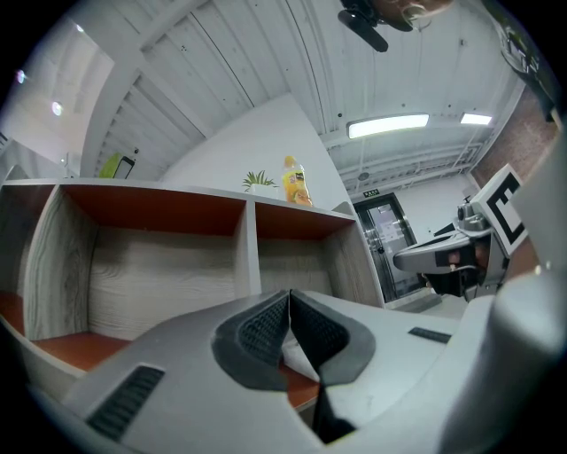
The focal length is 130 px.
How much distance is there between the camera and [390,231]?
270.0 cm

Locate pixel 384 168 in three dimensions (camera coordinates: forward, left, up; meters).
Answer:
(2.135, -1.916, 1.097)

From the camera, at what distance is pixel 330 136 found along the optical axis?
1.574 metres

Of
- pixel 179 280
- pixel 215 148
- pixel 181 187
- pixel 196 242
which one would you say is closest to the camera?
pixel 181 187

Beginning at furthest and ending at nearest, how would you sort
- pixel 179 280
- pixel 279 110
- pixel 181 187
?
pixel 279 110
pixel 179 280
pixel 181 187

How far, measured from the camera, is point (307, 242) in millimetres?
366

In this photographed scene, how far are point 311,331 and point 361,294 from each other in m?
0.254

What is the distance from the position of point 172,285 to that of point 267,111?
143.8cm

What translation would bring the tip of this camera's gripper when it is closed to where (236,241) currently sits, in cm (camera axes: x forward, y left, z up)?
(10.2, 8.8, 2.7)

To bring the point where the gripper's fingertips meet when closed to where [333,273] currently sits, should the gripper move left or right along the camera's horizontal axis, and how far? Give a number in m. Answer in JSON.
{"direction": "right", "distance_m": 0.121}

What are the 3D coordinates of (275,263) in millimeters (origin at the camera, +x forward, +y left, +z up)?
(292, 24, -86)

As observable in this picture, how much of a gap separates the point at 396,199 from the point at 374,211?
688mm

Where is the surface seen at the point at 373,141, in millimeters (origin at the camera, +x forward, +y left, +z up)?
(1724, -1410, 1357)

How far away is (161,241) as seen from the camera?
192mm

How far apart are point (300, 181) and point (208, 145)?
1.420 metres

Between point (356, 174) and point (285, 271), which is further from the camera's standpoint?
point (356, 174)

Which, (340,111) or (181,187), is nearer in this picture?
(181,187)

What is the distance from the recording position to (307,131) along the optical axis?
2.303 feet

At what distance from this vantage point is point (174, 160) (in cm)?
151.7

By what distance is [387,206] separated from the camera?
2868mm

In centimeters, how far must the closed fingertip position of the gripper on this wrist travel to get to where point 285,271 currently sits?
19.4

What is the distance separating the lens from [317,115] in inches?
54.13

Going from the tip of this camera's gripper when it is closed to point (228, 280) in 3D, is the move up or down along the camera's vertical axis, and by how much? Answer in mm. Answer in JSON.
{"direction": "down", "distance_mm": 49}

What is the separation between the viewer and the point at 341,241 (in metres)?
0.328

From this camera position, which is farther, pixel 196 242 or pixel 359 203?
pixel 359 203

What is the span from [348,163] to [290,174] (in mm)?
2350

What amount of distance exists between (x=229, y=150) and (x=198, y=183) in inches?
14.01
